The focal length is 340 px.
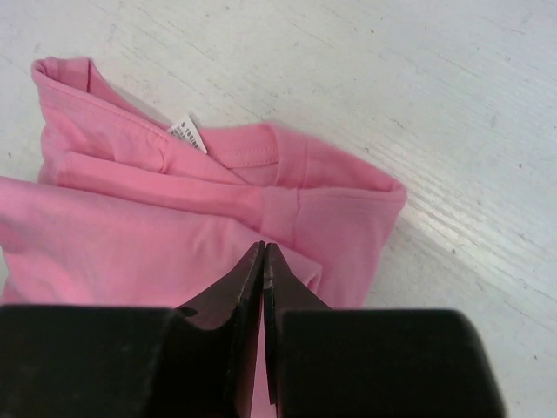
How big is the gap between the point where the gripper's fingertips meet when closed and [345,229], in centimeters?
6.1

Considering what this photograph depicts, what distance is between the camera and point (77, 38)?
236 mm

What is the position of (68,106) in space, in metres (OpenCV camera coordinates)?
(-0.142, -0.072, 0.227)

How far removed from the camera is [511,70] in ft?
0.566

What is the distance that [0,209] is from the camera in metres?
0.227

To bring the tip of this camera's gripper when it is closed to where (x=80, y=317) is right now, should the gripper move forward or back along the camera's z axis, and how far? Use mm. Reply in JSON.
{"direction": "back", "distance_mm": 116}

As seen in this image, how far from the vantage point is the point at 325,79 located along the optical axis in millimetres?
196

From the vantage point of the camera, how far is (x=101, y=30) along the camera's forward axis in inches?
9.11

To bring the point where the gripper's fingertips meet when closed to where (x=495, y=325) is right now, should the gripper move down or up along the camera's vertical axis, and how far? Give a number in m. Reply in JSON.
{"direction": "down", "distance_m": 0.043}

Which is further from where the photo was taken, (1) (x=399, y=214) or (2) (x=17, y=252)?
(2) (x=17, y=252)

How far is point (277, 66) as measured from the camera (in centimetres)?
20.2

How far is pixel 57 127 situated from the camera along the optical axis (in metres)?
0.231

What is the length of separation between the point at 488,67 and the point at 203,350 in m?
0.200

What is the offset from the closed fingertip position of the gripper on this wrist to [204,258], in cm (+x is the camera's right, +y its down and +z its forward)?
(-4.0, 1.1, 6.3)

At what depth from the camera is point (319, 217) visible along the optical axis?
0.639 ft

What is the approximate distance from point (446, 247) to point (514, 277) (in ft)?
0.121

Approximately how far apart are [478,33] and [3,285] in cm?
36.1

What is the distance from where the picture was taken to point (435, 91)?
182 mm

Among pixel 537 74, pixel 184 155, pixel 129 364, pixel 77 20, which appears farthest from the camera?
pixel 77 20

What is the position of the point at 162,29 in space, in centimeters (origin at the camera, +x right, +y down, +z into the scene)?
(-7.6, -12.0, 22.0)

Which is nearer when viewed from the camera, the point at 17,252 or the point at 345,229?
the point at 345,229

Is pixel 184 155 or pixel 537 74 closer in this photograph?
pixel 537 74

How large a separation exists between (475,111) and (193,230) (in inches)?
6.81

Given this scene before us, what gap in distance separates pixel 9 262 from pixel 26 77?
0.136 meters

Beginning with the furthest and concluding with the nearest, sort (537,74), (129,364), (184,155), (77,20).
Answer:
(77,20), (184,155), (537,74), (129,364)

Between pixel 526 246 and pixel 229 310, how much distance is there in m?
0.169

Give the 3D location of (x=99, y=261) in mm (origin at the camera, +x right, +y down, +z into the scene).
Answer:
(-120, 32, 227)
